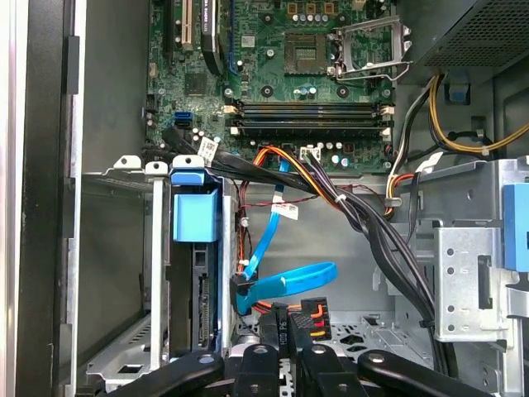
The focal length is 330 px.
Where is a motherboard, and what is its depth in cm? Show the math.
Location: (243, 78)
Edges: (148, 87), (392, 87)
Apparent size = 392 - 148 = 244 px
Actual size ≈ 24.2 cm
Depth = focal length × actual size / apparent size = 330 × 24.2 / 244 = 32.7 cm
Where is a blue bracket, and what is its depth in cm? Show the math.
Location: (517, 192)
Edges: (515, 184), (515, 270)
Apparent size = 270 - 184 = 86 px
Actual size ≈ 4.4 cm
Depth = focal length × actual size / apparent size = 330 × 4.4 / 86 = 16.9 cm
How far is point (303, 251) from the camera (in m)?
0.337
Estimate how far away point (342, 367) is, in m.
0.100
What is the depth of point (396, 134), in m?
0.326
